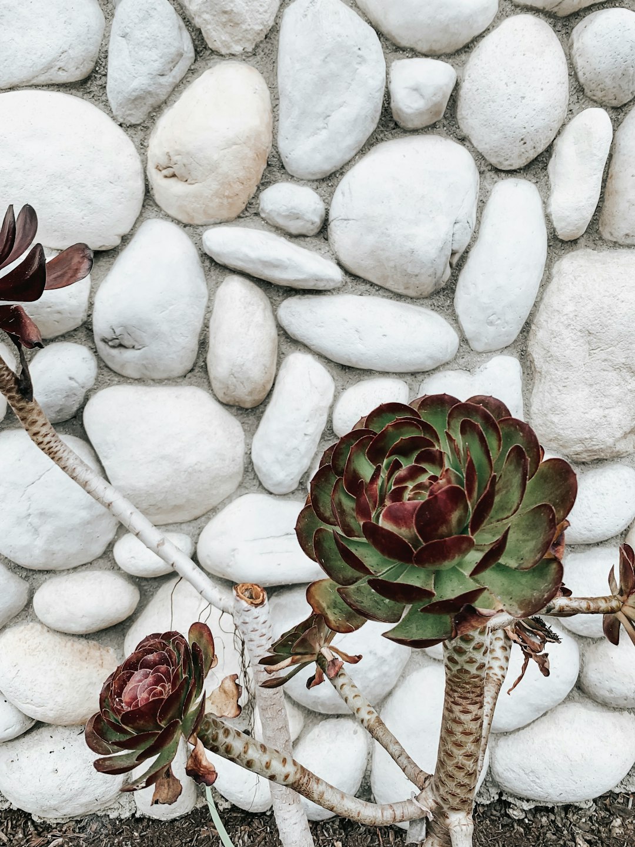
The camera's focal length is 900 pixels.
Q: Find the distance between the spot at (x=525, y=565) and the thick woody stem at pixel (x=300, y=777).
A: Just about 8.6 inches.
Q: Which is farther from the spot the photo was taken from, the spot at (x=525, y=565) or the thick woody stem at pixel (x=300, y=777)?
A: The thick woody stem at pixel (x=300, y=777) is more distant.
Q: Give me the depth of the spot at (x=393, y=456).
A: Depth: 19.7 inches.
